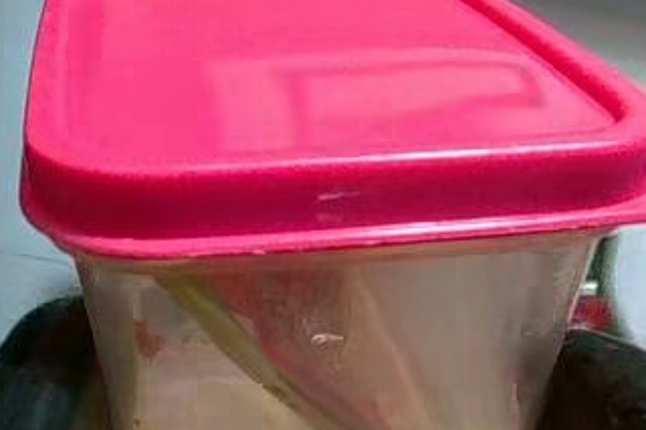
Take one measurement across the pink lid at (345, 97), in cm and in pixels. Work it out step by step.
Real span ≈ 6.1 cm
Edges: (30, 102), (643, 94)
Span in pixels = √((643 − 30)² + (102 − 94)²) = 613 px
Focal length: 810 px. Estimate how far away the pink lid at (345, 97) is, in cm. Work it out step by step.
Depth = focal length × real span ÷ span in pixels = 810 × 6.1 ÷ 613 = 8.1 cm
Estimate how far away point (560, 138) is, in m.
0.072
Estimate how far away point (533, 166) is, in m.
0.071
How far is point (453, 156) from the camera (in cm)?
6.9
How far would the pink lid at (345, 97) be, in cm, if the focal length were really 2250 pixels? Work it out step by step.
Depth = focal length × real span ÷ span in pixels = 2250 × 6.1 ÷ 613 = 22.4 cm
